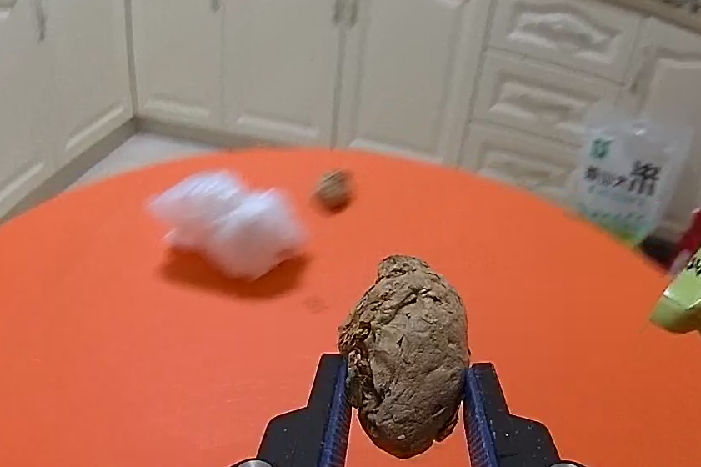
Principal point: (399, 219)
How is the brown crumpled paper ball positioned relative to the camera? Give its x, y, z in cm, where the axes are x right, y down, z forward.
(0.0, 2.4, 11.5)
